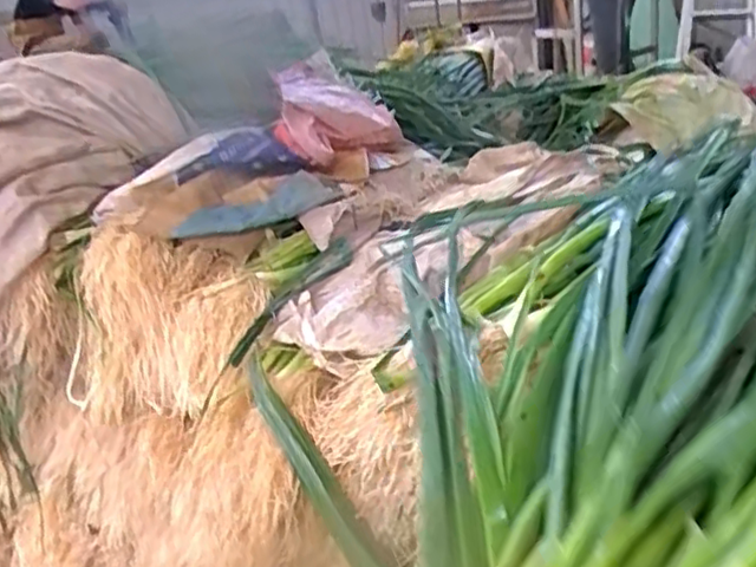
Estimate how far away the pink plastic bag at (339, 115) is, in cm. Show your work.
Endpoints: (275, 76), (404, 141)
Physical span ~ 18.7 cm
Span in the image = sqrt((404 - 275)**2 + (141 - 76)**2) = 144 px
Focal length ~ 760 px
Distance = focal length * physical span / span in the image = 760 * 18.7 / 144 = 98.7 cm
